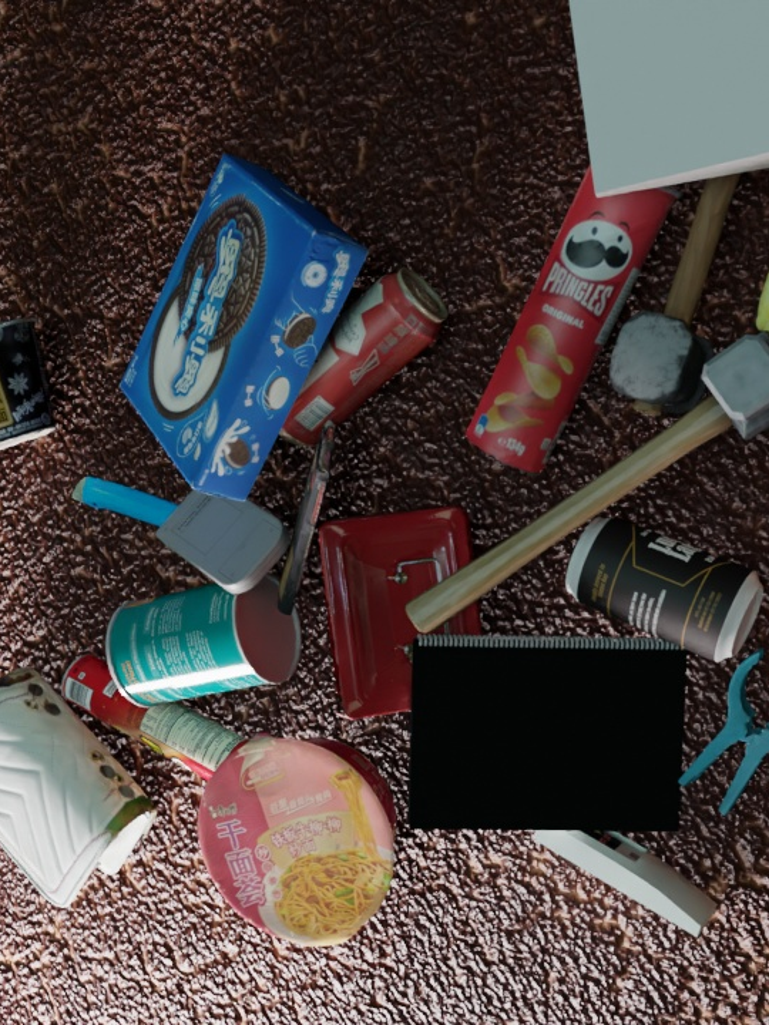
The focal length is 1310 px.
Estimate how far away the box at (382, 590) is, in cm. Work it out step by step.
Edge pixels: (393, 513), (391, 714)
Real size across the line of sight ≈ 16.5 cm
Size in the image = √((393 - 391)² + (714 - 513)²) = 201 px
Distance = focal length × real size / size in the image = 1310 × 16.5 / 201 = 107.5 cm
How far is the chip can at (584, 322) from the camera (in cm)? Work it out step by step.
Edge pixels: (630, 192), (498, 461)
Real size across the line of sight ≈ 22.6 cm
Size in the image = √((630 - 498)² + (461 - 192)²) = 300 px
Distance = focal length × real size / size in the image = 1310 × 22.6 / 300 = 98.7 cm
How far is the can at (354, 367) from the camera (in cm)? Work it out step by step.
Edge pixels: (280, 435), (438, 294)
Real size across the line of sight ≈ 17.6 cm
Size in the image = √((438 - 280)² + (435 - 294)²) = 212 px
Distance = focal length × real size / size in the image = 1310 × 17.6 / 212 = 108.8 cm
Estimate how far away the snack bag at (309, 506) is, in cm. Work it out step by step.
Edge pixels: (331, 423), (282, 612)
Real size across the line of sight ≈ 16.4 cm
Size in the image = √((331 - 282)² + (612 - 423)²) = 195 px
Distance = focal length × real size / size in the image = 1310 × 16.4 / 195 = 110.2 cm
